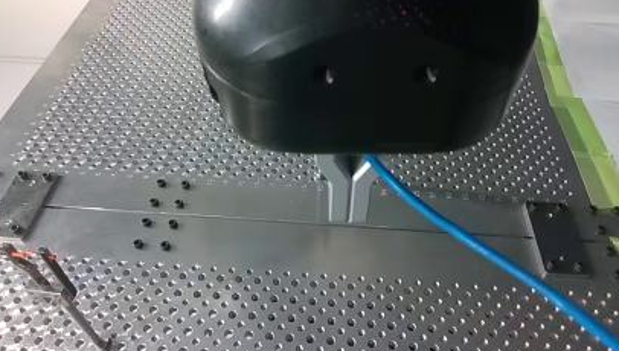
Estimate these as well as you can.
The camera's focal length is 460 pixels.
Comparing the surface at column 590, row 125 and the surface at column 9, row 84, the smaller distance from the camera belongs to the surface at column 590, row 125.
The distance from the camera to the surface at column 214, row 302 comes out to 0.473 m.
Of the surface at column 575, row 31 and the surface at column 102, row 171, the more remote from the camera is the surface at column 575, row 31.
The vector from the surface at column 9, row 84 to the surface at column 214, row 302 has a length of 1.748 m.
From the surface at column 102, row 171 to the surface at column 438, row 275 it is 0.427 m.
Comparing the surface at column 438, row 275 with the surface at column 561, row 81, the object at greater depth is the surface at column 561, row 81.
